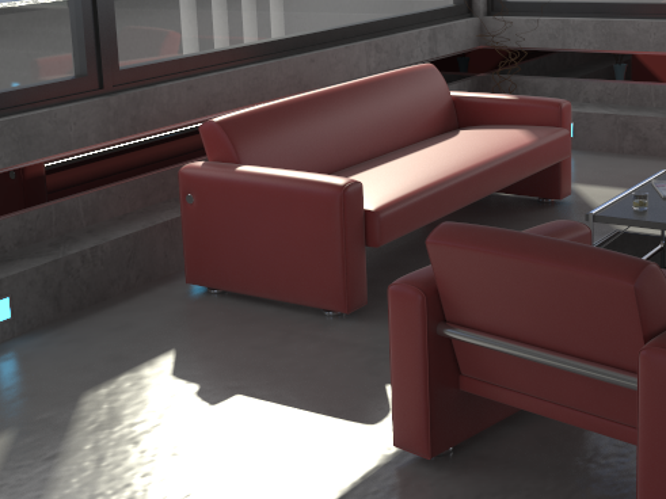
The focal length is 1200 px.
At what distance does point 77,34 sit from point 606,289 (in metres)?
3.82

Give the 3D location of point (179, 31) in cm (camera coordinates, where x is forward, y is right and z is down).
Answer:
(708, -91, -129)

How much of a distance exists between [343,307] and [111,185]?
5.44 feet

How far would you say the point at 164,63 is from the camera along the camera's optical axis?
693cm

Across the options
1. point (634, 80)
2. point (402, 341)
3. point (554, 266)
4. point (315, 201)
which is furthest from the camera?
point (634, 80)

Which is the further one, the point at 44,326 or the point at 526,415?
the point at 44,326

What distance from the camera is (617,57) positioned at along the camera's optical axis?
925 cm

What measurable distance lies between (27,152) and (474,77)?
475cm

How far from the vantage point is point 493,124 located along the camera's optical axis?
7741 mm

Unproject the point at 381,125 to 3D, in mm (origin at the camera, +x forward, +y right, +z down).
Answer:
(7144, 292, -741)

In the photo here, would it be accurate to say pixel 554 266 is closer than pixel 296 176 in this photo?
Yes

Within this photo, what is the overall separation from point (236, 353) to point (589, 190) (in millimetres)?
3444

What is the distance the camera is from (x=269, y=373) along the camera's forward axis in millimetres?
5170

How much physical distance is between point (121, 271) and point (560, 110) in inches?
116

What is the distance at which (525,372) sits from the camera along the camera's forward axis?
4.02 meters

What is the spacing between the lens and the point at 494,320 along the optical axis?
399 cm

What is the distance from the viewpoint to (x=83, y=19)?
6.37 m

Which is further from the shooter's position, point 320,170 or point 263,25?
point 263,25

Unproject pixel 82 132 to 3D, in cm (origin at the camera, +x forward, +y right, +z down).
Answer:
(635, -133, -62)

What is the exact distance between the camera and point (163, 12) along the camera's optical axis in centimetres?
695

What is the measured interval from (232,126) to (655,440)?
10.6 ft

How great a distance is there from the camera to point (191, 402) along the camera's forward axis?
4.92 meters

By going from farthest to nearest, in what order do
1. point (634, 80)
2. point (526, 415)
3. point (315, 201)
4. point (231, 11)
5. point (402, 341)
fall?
point (634, 80) → point (231, 11) → point (315, 201) → point (526, 415) → point (402, 341)
